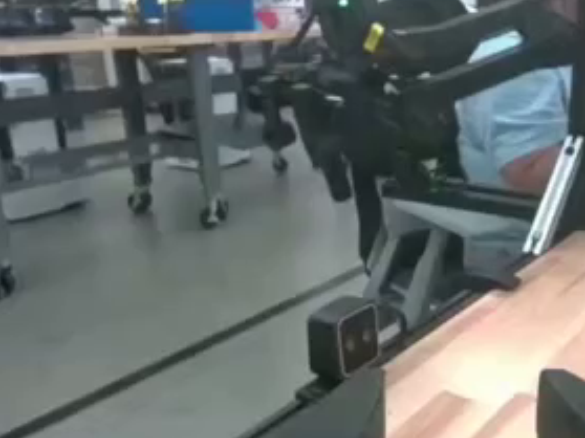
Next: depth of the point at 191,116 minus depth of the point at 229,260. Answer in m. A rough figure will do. ~0.6 metres.
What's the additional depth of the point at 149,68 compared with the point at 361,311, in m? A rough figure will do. ~3.4 metres.
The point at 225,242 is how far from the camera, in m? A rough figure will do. ~3.3 metres.
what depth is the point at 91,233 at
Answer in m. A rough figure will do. ~3.6 metres.
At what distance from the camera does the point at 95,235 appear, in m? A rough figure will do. ~3.5 metres.
